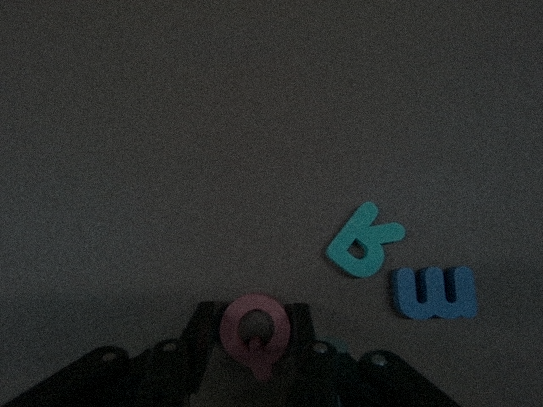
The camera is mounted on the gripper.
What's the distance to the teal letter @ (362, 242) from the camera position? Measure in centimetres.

15.7

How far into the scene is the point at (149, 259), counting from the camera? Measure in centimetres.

16.3

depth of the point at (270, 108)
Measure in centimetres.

17.7

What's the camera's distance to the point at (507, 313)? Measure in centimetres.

15.8

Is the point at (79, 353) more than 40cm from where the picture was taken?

No

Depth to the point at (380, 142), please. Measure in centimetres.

17.3

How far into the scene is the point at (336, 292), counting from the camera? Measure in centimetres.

16.0

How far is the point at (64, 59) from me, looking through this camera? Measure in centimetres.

18.3

